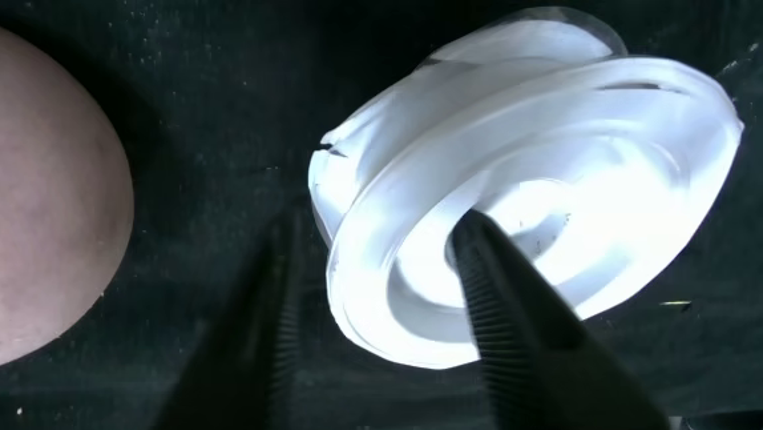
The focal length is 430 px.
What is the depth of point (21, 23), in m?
0.084
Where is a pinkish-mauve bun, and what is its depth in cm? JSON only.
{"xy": [4, 200], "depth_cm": 6.5}
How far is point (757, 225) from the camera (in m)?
0.179
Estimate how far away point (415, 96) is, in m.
0.099
